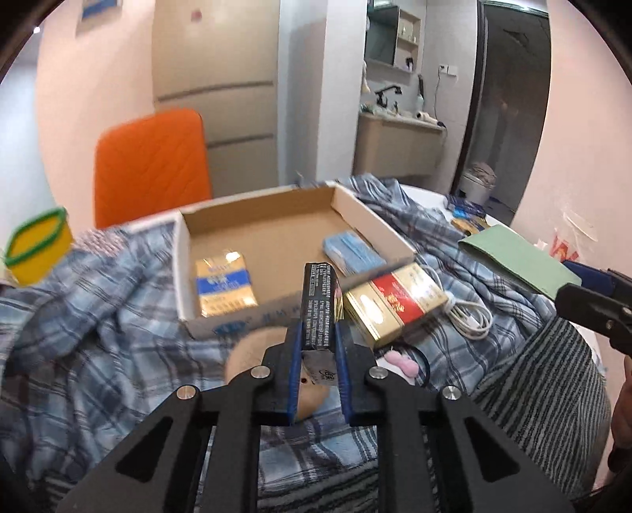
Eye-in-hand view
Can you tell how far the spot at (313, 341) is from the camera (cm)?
Approximately 11.5 centimeters.

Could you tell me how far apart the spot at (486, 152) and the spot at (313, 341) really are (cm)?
~353.3 centimeters

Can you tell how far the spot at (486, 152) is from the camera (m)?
The depth is 2.366 meters.

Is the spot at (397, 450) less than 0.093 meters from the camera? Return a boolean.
true

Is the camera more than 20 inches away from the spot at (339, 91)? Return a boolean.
true

